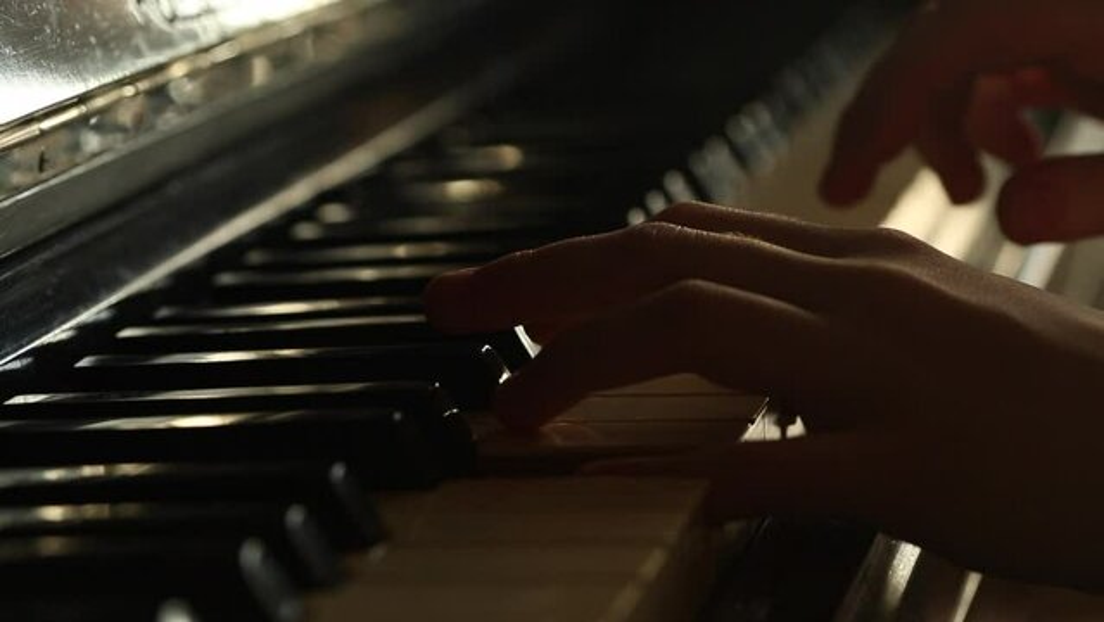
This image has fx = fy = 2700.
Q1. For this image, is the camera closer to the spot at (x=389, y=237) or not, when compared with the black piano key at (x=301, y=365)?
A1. no

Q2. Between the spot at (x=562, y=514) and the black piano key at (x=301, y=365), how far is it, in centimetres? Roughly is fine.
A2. 8 cm

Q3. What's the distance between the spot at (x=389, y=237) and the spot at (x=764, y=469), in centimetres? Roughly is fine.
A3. 18 cm

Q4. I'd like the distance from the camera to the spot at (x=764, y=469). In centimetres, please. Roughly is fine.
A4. 49 cm

